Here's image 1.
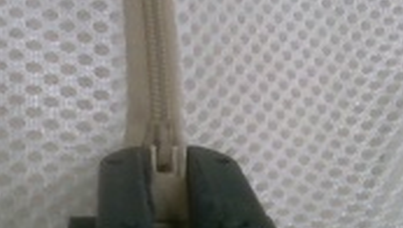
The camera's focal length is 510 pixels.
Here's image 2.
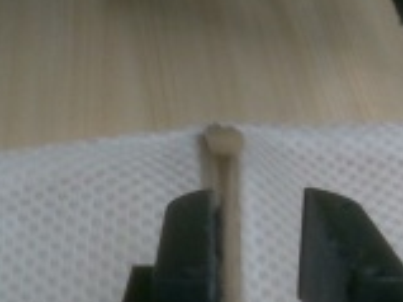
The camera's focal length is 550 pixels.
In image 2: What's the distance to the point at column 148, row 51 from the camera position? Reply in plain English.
20.8 cm from the camera.

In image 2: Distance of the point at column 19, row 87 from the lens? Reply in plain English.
19.7 cm.

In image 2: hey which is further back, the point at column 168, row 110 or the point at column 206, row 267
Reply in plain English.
Farther: the point at column 168, row 110

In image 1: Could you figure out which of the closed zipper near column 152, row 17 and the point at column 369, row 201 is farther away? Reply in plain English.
The farther one is the point at column 369, row 201.

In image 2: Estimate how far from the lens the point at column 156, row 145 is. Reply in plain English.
Estimated at 17.8 cm.

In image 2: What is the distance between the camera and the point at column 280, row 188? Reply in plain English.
Depth: 17.3 cm.

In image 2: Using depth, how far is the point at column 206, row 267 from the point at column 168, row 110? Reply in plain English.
roughly 12.1 cm

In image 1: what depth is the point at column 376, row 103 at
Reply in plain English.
The depth is 15.4 cm.

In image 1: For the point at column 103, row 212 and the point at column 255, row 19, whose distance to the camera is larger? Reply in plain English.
It's the point at column 255, row 19.

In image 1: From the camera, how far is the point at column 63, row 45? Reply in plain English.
10.2 cm, roughly.

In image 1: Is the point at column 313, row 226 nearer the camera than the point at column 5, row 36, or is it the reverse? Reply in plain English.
The point at column 5, row 36 sits closer.

